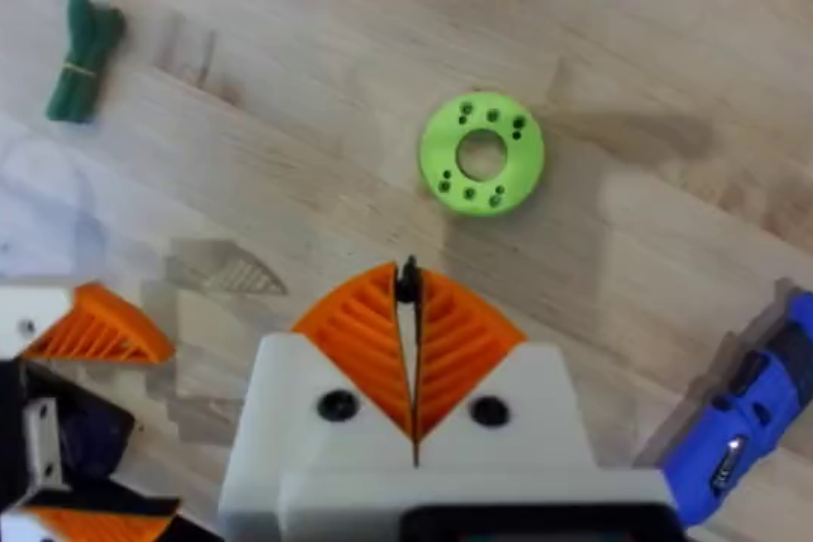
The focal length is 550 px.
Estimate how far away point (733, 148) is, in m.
0.392
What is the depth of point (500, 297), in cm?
43.3
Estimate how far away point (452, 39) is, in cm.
40.1
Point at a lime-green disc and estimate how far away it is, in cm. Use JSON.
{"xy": [491, 112], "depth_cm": 39.4}
